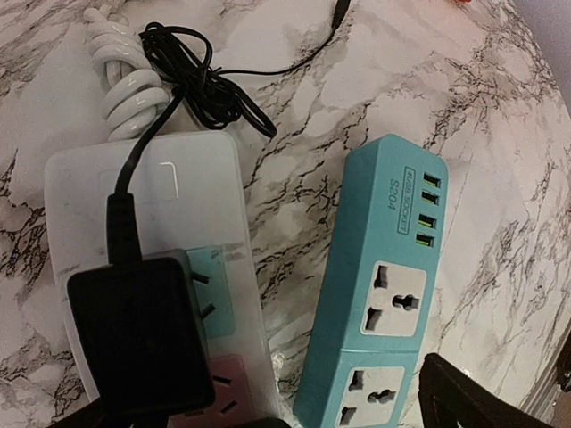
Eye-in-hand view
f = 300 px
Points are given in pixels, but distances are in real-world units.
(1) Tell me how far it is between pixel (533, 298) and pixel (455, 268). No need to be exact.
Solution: 6 inches
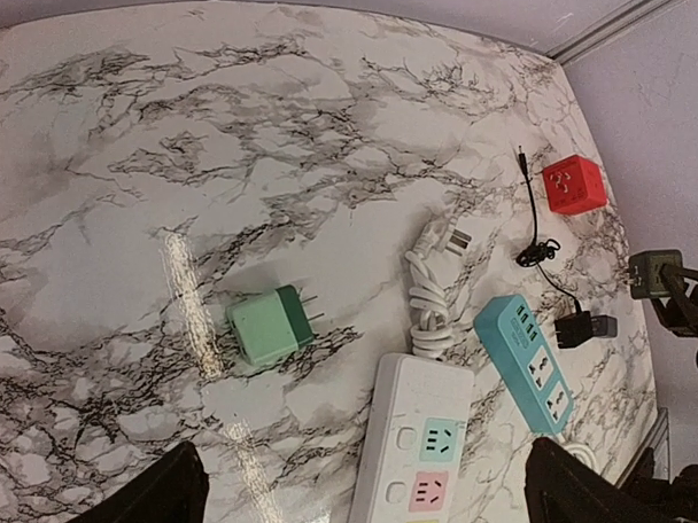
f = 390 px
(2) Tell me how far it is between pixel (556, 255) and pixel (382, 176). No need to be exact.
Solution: 10 inches
